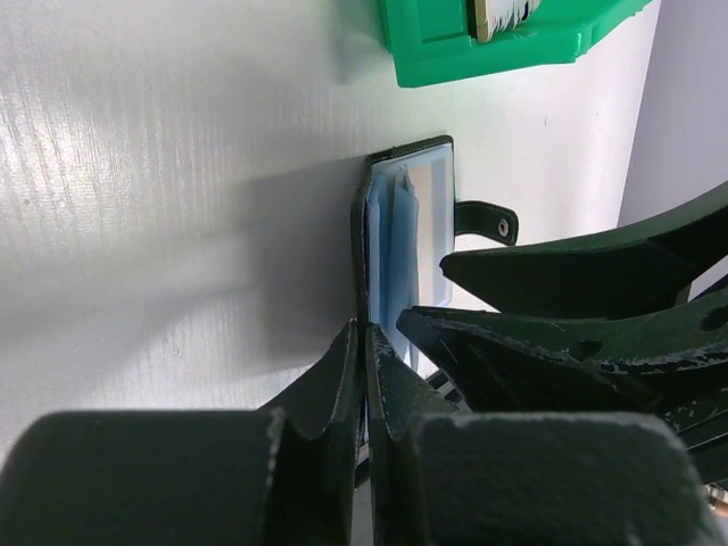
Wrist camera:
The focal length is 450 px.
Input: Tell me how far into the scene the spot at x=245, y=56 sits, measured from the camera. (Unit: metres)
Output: Around 0.145 m.
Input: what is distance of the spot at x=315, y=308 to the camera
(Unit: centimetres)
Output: Around 20.0 cm.
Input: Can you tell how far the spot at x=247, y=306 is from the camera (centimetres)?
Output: Around 16.9 cm.
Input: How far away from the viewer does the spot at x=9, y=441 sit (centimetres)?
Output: Around 11.8 cm.
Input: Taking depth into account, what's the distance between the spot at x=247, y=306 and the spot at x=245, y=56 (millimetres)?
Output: Around 87 mm.
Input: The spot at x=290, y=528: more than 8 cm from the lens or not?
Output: No.
